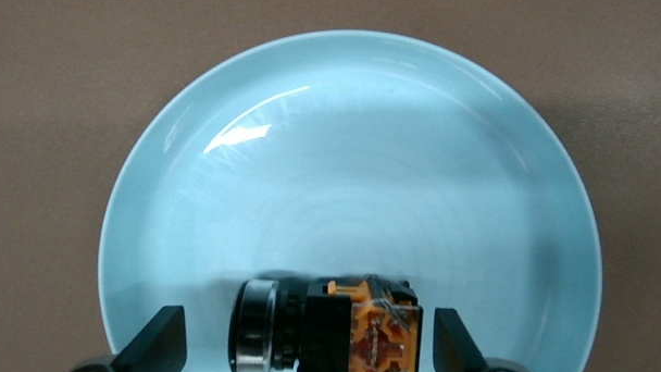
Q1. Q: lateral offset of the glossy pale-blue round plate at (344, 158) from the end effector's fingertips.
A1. Right: 13 millimetres.

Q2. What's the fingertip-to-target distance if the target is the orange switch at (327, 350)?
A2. 21 millimetres.

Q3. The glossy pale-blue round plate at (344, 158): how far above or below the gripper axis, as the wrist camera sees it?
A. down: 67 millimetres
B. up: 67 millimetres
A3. B

